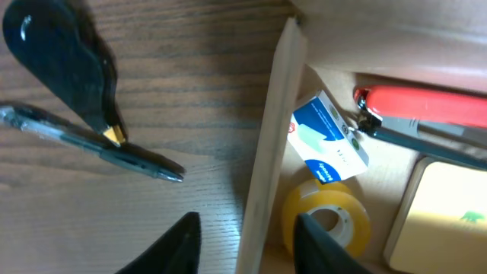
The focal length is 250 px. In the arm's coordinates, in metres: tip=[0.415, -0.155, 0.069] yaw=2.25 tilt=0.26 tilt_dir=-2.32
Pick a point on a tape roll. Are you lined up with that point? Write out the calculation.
Tape roll: pixel (315, 196)
Where the gripper would land: (248, 164)
Offset right in the image ≈ 0.043 m
Offset up in the image ≈ -0.015 m
Image right, in the arm's axes = (cos(yaw), sin(yaw)) = (cos(2.25), sin(2.25)) = (-0.628, 0.778)
Image up, in the arm's axes = (-sin(yaw), cos(yaw)) = (-0.778, -0.628)
Move = offset right × image right + offset up × image up = 0.043 × (-0.628, 0.778) + (-0.015) × (-0.778, -0.628) = (-0.015, 0.043) m
Goal = tip + move = (0.415, -0.155) + (-0.015, 0.043) = (0.400, -0.112) m
Distance to move = √((-0.015)² + 0.043²) = 0.046 m
Lined up (within 0.02 m)? 0.046 ≥ 0.02, so no
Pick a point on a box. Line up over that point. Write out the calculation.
Box: pixel (322, 139)
Where the gripper would land: (248, 164)
Offset right in the image ≈ 0.043 m
Offset up in the image ≈ 0.023 m
Image right, in the arm's axes = (cos(yaw), sin(yaw)) = (cos(2.25), sin(2.25)) = (-0.628, 0.778)
Image up, in the arm's axes = (-sin(yaw), cos(yaw)) = (-0.778, -0.628)
Move = offset right × image right + offset up × image up = 0.043 × (-0.628, 0.778) + 0.023 × (-0.778, -0.628) = (-0.045, 0.019) m
Goal = tip + move = (0.415, -0.155) + (-0.045, 0.019) = (0.370, -0.136) m
Distance to move = √((-0.045)² + 0.019²) = 0.049 m
Lined up before moving (within 0.02 m)? 0.049 ≥ 0.02, so no
